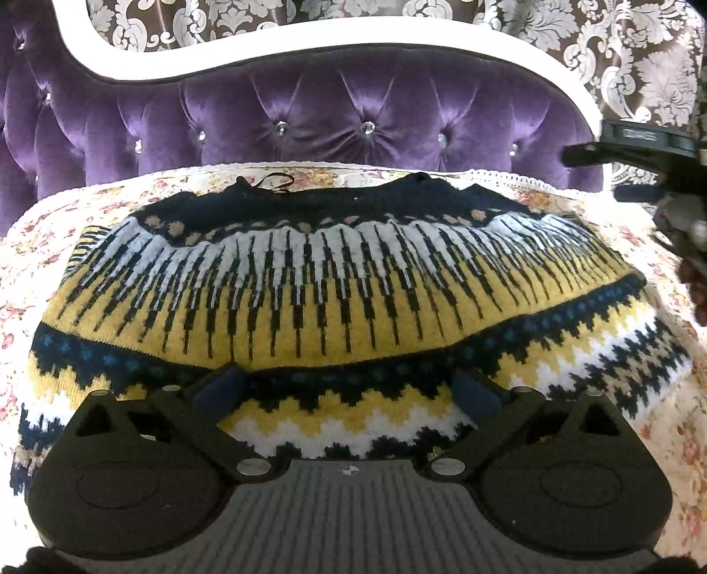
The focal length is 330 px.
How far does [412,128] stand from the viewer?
31.8 centimetres

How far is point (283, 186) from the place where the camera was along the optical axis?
0.28 meters

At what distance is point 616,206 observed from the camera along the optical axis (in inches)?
13.96

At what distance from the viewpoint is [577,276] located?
0.583 feet

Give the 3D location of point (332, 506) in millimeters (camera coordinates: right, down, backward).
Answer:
(-3, 38, -50)

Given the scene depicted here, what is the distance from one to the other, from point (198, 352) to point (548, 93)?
0.45 meters

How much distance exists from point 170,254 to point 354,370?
0.12 meters

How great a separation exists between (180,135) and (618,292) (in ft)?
1.47

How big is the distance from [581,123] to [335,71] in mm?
326

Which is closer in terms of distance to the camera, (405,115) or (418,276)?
(418,276)

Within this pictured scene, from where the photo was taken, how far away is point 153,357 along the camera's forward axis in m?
0.12

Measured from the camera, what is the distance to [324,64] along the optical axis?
0.29 metres

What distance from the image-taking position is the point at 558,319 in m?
0.15

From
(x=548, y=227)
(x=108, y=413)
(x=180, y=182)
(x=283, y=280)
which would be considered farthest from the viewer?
(x=180, y=182)

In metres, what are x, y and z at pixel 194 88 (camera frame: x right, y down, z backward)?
(-0.178, -0.237, -0.292)

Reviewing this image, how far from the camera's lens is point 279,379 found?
0.429 feet

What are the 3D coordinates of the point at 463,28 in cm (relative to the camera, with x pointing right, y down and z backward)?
(13.5, -31.4, -27.5)

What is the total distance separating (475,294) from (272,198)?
17.4 cm

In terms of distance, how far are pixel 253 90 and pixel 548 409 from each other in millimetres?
370

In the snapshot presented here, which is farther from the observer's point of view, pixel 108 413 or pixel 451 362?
pixel 451 362

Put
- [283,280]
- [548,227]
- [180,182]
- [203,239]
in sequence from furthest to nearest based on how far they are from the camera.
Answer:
1. [180,182]
2. [548,227]
3. [203,239]
4. [283,280]

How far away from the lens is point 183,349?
0.432 ft

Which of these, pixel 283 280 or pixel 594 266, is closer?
pixel 283 280
